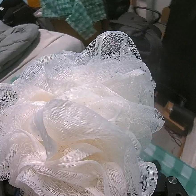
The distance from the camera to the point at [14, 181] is 0.056 meters.
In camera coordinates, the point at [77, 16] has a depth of 1.309 meters.
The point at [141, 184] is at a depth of 0.063 meters.
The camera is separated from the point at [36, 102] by 0.083 meters.
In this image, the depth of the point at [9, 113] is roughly 0.079 meters.
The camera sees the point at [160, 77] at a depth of 1.004 meters.
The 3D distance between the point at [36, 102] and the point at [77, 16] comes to 1.523 meters.
